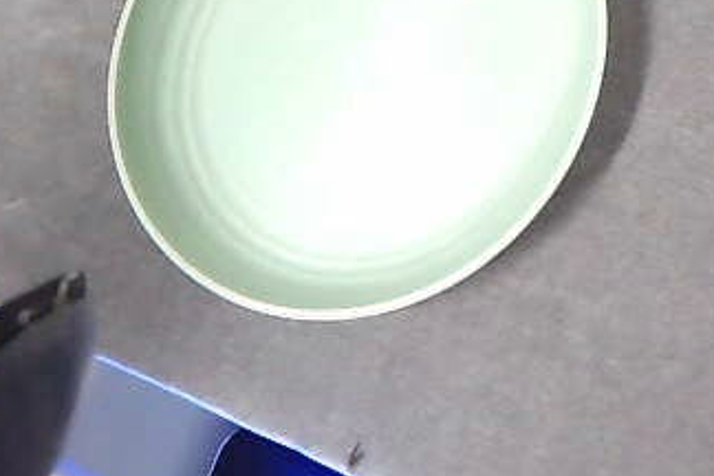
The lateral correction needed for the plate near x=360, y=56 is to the left.
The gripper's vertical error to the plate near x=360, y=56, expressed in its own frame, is 0.048 meters down.
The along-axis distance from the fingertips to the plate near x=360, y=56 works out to 0.251 meters.
